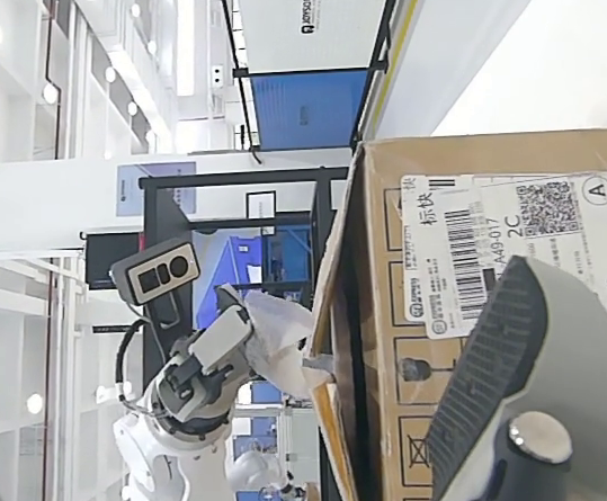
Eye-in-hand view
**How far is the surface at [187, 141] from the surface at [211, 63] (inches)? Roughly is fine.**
Close to 35 in.

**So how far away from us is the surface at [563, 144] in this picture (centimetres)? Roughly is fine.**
28 cm, roughly.

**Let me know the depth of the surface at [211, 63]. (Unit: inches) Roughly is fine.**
Somewhere near 226 in.

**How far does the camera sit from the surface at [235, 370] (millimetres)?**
I'd estimate 411 mm.

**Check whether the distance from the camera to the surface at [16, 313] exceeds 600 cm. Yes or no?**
no

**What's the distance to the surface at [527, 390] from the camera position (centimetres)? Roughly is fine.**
Somewhere near 8 cm.

